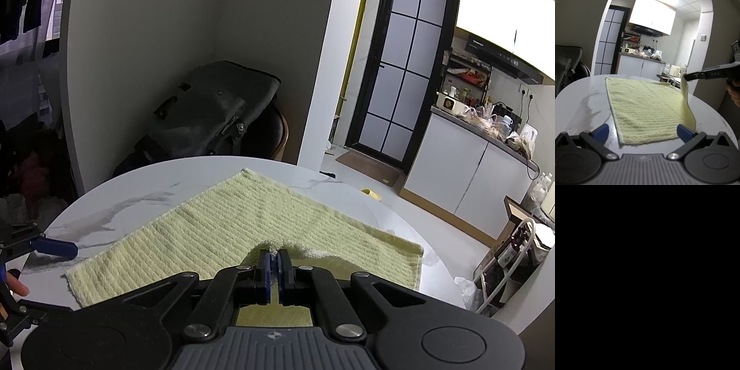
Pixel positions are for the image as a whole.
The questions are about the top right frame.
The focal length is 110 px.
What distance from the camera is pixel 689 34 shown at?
2.31m

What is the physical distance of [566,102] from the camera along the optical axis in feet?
0.58

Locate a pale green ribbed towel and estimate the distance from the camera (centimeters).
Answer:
(646, 108), 24.9 centimeters

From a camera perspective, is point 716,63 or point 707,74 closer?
point 707,74

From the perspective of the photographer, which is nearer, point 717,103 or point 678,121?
point 678,121

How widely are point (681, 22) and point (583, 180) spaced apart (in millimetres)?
3332

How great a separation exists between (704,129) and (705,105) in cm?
23.1

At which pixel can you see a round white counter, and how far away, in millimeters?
(577,99), 200 millimeters

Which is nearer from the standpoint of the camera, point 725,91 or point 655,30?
point 725,91

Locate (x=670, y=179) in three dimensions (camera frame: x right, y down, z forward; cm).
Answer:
(1.2, 4.1, 3.6)

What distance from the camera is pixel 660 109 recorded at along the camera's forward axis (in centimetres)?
25.8

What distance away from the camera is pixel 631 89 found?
0.34m

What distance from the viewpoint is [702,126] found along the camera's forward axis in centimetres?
23.4

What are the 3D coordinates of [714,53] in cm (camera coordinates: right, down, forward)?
(86.3, -52.0, 108.2)

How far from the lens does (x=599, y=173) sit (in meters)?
0.04

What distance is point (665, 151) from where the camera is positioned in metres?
0.14

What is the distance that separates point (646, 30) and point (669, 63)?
3.813 ft

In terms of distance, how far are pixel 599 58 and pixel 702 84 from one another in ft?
7.23

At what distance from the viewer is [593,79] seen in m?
0.35
